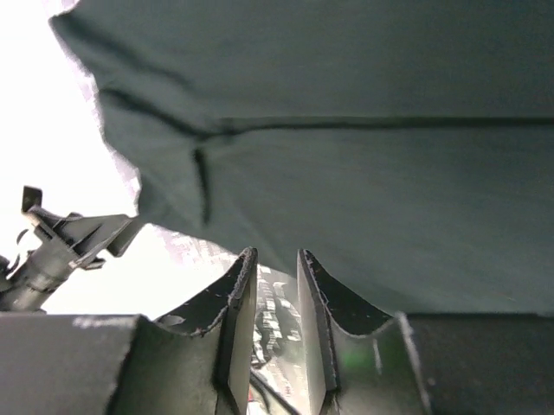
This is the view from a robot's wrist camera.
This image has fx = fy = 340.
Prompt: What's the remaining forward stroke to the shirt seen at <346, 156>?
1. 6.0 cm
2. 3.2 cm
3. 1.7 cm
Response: 1

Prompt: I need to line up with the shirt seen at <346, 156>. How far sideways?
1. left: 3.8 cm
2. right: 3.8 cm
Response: 2

